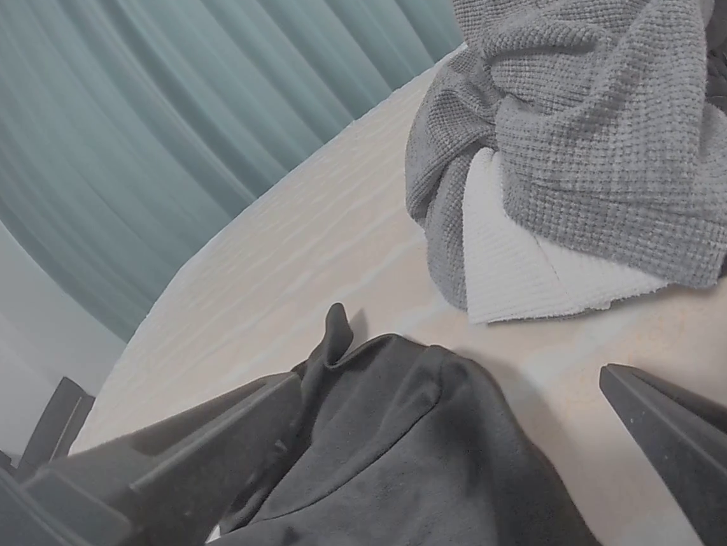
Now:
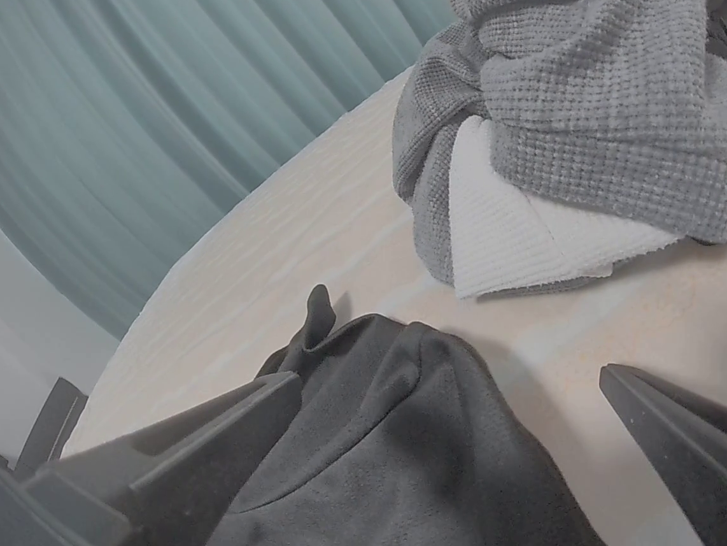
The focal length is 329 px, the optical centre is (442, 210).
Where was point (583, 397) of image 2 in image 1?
[583, 415]
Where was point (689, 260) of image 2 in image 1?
[679, 296]
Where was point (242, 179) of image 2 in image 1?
[248, 182]
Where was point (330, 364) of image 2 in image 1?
[349, 379]
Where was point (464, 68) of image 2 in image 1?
[476, 102]
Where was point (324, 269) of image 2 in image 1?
[340, 285]
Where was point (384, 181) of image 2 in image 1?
[396, 198]
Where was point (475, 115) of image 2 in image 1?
[487, 148]
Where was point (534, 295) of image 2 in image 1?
[540, 322]
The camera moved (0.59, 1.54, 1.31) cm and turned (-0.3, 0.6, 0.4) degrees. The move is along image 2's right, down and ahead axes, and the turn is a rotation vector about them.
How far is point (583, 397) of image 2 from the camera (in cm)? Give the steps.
Same point in image 1: (583, 415)
Lens distortion: too large to triangulate
Depth: about 9.5 cm
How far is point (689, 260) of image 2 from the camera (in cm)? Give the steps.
Same point in image 1: (679, 296)
Lens distortion: too large to triangulate
Depth: about 10.5 cm
